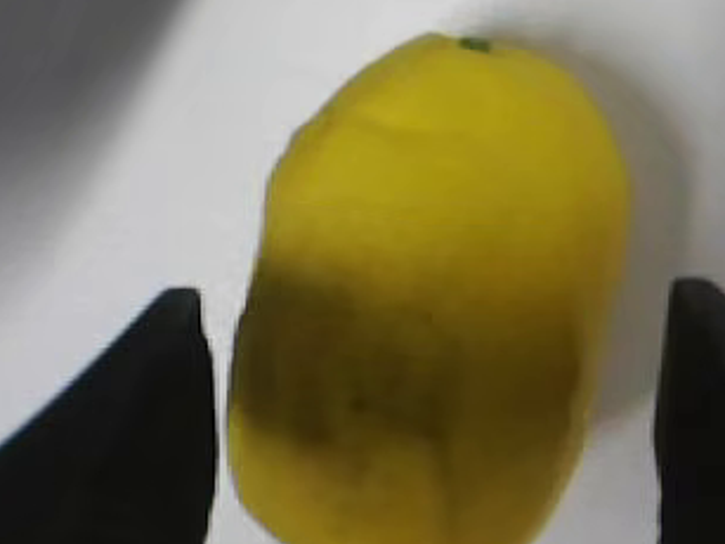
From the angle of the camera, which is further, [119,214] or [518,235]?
[119,214]

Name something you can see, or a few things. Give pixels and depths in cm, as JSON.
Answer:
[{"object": "lemon", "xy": [426, 313], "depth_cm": 11.3}]

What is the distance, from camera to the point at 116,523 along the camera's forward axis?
9.1cm

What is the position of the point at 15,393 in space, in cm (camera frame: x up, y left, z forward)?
(-1.9, 5.7, 20.1)

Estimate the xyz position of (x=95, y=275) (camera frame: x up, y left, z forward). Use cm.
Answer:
(0.0, 4.2, 19.0)

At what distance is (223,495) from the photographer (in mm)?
190

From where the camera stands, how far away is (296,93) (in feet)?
0.556

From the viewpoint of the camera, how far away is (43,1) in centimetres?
18.2

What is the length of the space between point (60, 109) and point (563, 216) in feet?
0.323

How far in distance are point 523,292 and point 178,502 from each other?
0.037 m

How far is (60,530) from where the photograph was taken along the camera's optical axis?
0.260ft

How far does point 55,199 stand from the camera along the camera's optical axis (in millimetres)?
190

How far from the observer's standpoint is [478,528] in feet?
0.381

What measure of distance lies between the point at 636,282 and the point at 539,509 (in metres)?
0.045

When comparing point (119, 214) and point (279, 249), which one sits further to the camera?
point (119, 214)

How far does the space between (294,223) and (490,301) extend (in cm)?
2.2

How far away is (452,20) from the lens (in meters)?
0.157
